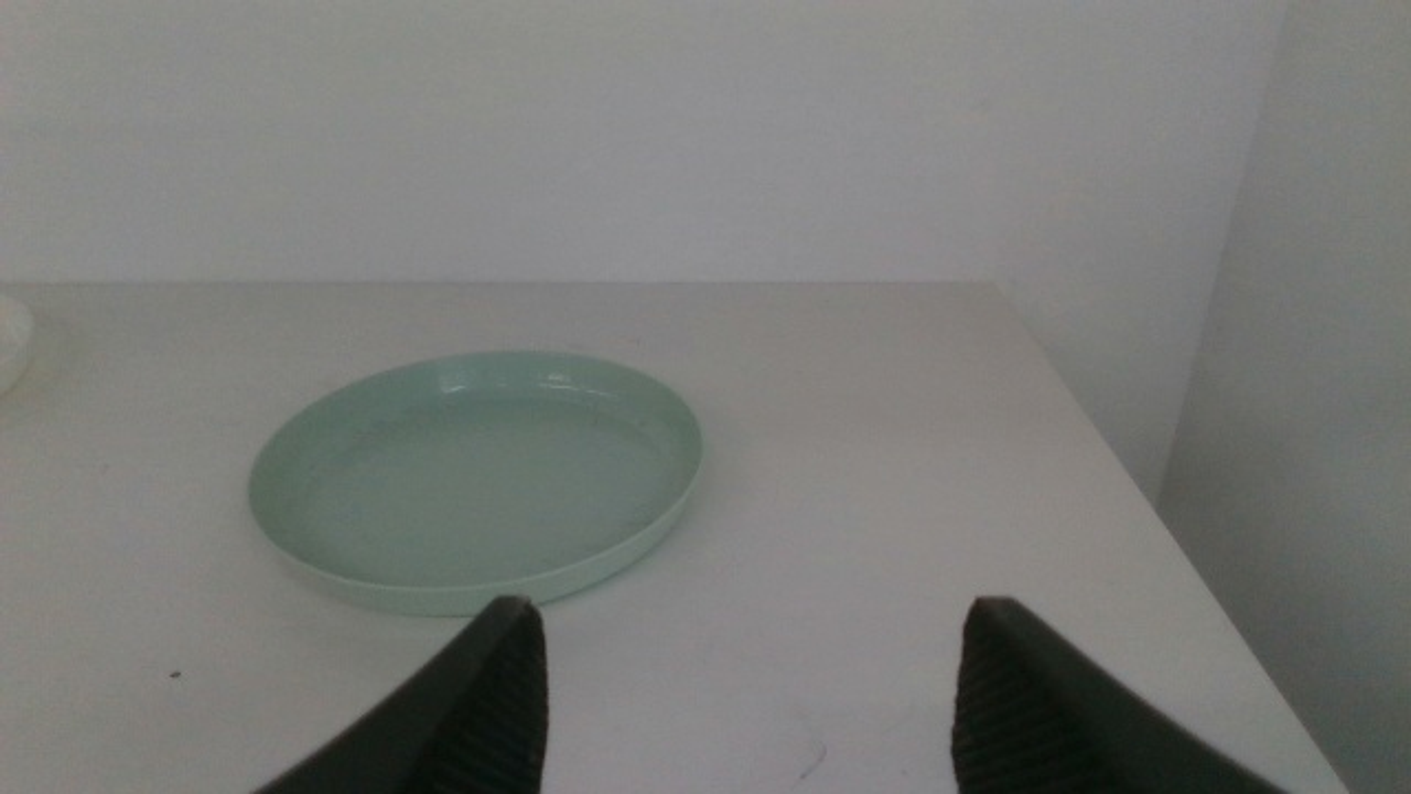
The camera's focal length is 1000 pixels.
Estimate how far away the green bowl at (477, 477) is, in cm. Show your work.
Actual size ≈ 18.5 cm
Opposite edges: (258, 522), (700, 442)
Apparent size = √((700 − 258)² + (522 − 442)²) = 449 px
Depth = focal length × actual size ÷ apparent size = 1000 × 18.5 ÷ 449 = 41.2 cm
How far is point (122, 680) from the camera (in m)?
0.336
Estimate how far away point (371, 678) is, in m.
0.340
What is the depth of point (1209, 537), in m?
0.657
